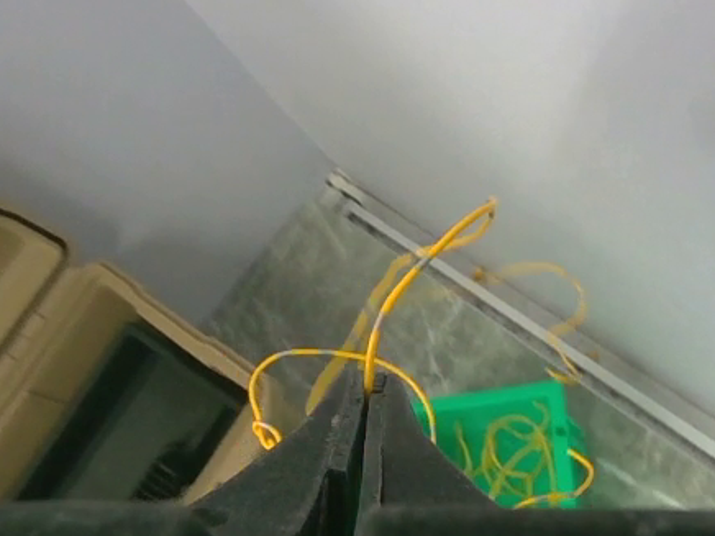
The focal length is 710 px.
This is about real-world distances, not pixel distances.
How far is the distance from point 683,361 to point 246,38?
383 mm

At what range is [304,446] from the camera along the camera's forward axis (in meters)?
0.097

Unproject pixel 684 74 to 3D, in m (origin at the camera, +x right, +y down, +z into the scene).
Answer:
(0.094, -0.055, 0.200)

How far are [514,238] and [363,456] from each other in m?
0.411

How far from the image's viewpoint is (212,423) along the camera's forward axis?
0.616 meters

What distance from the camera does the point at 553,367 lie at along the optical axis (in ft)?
1.837

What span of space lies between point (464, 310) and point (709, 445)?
0.721 ft

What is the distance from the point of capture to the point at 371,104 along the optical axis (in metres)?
0.452

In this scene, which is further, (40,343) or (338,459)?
(40,343)

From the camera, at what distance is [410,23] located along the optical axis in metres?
0.305

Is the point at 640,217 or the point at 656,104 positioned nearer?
the point at 656,104

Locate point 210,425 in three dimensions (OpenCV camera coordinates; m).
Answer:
(-0.125, 0.136, 0.615)

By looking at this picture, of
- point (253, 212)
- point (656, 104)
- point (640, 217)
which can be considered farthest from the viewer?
point (253, 212)

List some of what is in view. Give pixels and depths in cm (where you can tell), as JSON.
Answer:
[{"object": "yellow cable", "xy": [410, 274]}, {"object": "green bin", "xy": [509, 405], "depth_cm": 48.4}]

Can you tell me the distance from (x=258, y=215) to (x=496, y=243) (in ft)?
0.912

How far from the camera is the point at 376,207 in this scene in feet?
2.382

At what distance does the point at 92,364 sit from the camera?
610 mm

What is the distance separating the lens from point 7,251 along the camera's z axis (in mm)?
583
